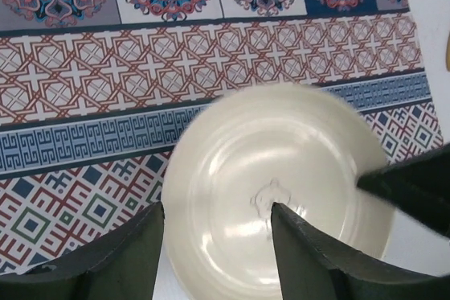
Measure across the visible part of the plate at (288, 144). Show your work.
Real span ≈ 19.8 cm
Edge pixels: (176, 275), (366, 125)
Span in the image = √((366 − 176)² + (275 − 125)²) = 242 px
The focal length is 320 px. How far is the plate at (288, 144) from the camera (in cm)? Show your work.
Depth = focal length × real span ÷ span in the image = 320 × 19.8 ÷ 242 = 26.2 cm
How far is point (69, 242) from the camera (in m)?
0.299
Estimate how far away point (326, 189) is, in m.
0.279
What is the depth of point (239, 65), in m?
0.365
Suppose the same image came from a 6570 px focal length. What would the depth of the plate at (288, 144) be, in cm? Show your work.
Depth = focal length × real span ÷ span in the image = 6570 × 19.8 ÷ 242 = 537.5 cm
